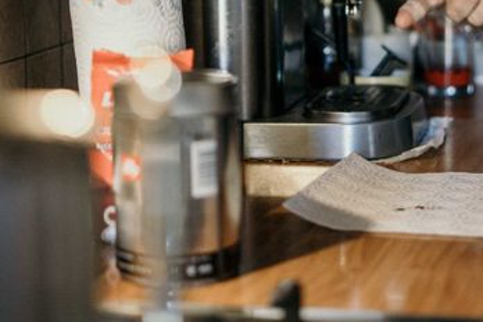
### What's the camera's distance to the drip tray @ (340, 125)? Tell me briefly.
The drip tray @ (340, 125) lies at roughly 164.2 cm from the camera.

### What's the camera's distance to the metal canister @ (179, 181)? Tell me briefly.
The metal canister @ (179, 181) lies at roughly 130.9 cm from the camera.

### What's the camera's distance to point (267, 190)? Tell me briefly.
Point (267, 190) lies at roughly 160.6 cm from the camera.

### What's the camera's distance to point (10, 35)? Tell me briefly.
Point (10, 35) lies at roughly 162.3 cm from the camera.

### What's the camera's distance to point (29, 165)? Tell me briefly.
Point (29, 165) lies at roughly 126.8 cm from the camera.

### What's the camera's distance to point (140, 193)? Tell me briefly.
Point (140, 193) lies at roughly 132.2 cm from the camera.

